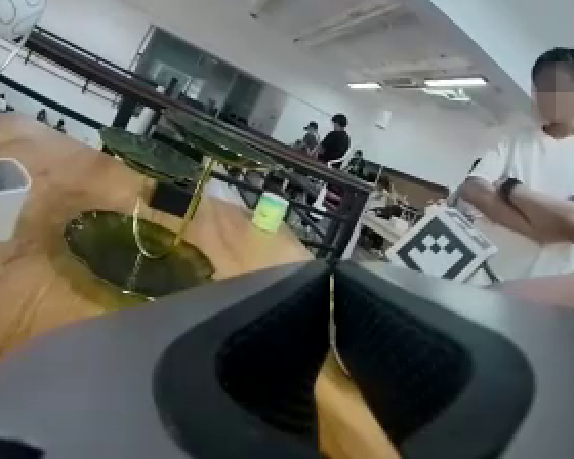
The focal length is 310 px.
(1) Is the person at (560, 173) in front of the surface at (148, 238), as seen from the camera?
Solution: No.
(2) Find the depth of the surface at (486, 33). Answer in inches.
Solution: Approximately 60.4 in.
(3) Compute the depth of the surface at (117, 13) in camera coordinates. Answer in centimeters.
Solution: Approximately 438.3 cm.
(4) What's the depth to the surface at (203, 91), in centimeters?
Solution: Approximately 559.6 cm.
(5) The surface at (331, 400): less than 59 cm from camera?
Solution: Yes.
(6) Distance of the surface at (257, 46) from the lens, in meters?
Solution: Approximately 5.138 m.
